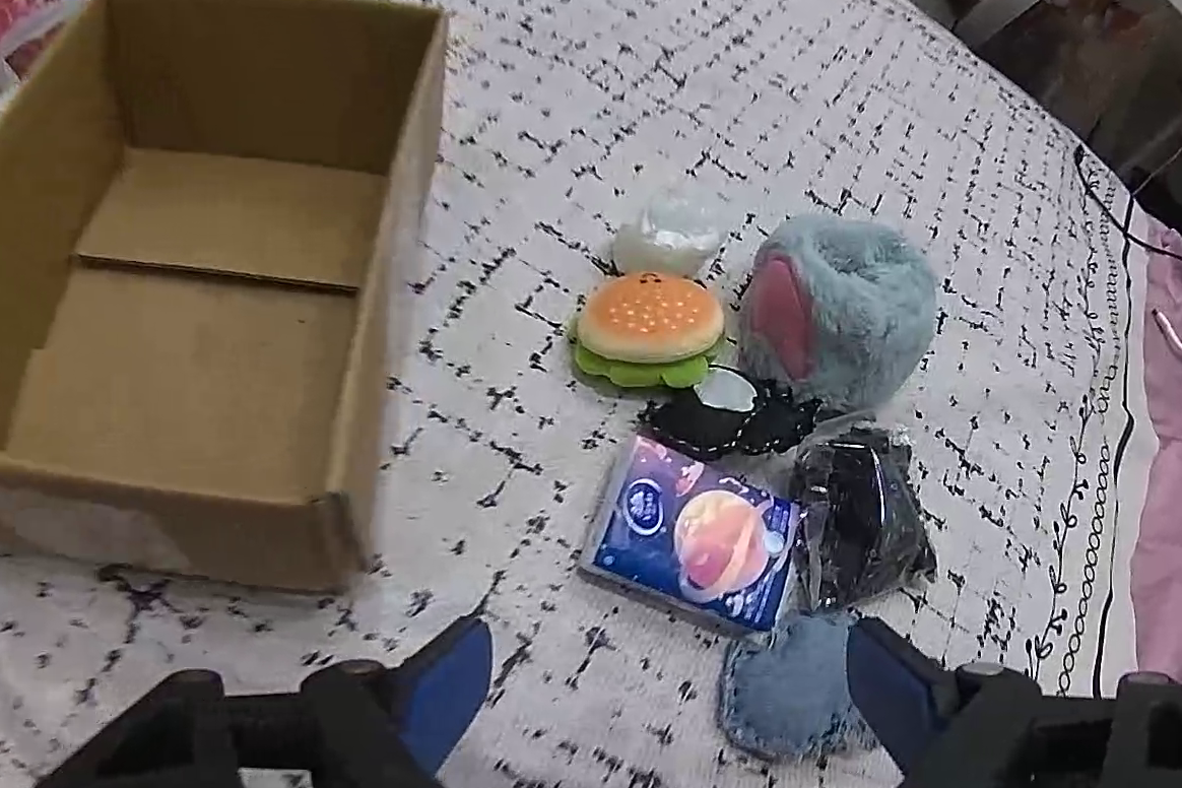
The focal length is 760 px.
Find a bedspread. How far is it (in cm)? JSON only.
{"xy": [643, 33], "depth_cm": 41.1}
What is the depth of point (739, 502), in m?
0.271
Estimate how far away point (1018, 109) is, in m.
0.581
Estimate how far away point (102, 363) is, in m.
0.222
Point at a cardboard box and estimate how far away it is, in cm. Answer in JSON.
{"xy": [130, 357], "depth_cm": 22.8}
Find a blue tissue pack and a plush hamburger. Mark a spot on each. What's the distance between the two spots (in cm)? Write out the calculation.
Blue tissue pack: at (682, 532), depth ≈ 25.8 cm
Plush hamburger: at (649, 330), depth ≈ 28.8 cm
Difference in the image plane ≈ 7.5 cm
Depth difference = 28.8 - 25.8 = 3.0 cm
Distance = √(difference in the image plane² + depth difference²) = √(7.5² + 3.0²) = 8.1 cm
